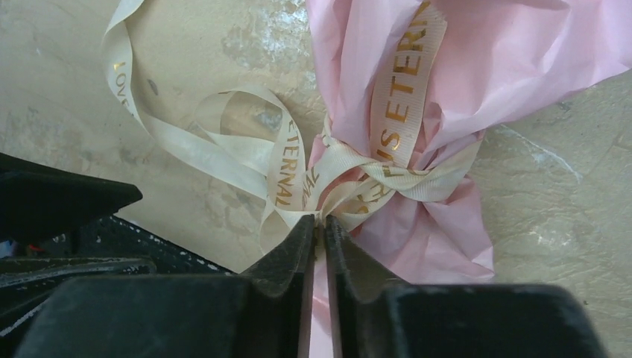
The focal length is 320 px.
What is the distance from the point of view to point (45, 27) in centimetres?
29.4

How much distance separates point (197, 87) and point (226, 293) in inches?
9.66

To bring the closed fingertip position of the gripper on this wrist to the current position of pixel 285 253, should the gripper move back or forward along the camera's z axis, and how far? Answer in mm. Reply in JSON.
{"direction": "back", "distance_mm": 53}

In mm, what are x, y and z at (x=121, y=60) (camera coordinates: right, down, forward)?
(-168, -103, 269)

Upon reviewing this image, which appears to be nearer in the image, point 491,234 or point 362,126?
point 362,126

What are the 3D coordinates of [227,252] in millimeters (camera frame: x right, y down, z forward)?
(-82, 60, 282)

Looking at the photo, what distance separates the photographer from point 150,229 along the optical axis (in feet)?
1.030

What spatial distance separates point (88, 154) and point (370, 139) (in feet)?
1.031

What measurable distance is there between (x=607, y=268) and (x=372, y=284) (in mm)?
177

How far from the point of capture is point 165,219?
30.2cm

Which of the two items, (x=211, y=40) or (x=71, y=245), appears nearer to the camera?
(x=211, y=40)

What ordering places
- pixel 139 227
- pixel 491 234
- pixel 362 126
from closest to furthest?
pixel 362 126
pixel 491 234
pixel 139 227

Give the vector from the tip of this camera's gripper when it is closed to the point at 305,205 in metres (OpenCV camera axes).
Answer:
(-0.006, -0.015, 0.014)

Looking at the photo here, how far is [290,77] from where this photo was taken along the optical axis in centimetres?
21.5

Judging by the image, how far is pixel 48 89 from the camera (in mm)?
316

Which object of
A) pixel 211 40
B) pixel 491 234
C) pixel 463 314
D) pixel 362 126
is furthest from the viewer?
pixel 211 40

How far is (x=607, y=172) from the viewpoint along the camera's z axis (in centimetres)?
16.3

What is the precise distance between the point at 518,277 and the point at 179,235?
0.273m

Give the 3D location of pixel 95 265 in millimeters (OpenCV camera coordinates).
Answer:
(-113, 41, 160)

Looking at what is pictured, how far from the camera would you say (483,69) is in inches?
3.82

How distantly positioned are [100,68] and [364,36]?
0.914 feet

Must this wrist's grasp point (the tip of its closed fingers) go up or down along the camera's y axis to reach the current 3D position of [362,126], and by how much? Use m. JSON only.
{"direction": "up", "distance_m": 0.048}

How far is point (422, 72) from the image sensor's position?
11.4 cm

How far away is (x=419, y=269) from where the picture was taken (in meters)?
0.168

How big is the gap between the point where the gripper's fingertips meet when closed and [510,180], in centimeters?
11.6

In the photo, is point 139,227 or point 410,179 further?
point 139,227

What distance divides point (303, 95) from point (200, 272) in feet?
0.630
